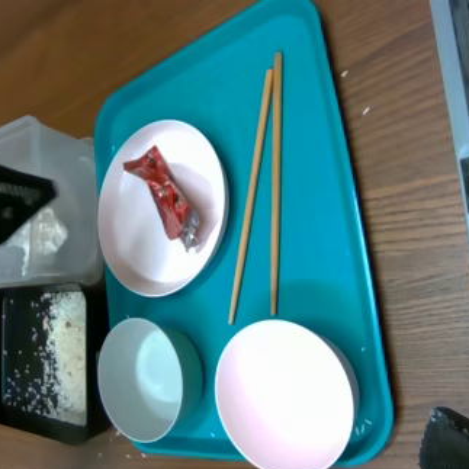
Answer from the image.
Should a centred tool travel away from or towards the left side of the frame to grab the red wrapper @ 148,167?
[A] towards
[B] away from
[A] towards

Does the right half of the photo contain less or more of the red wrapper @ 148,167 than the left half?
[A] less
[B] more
[A] less

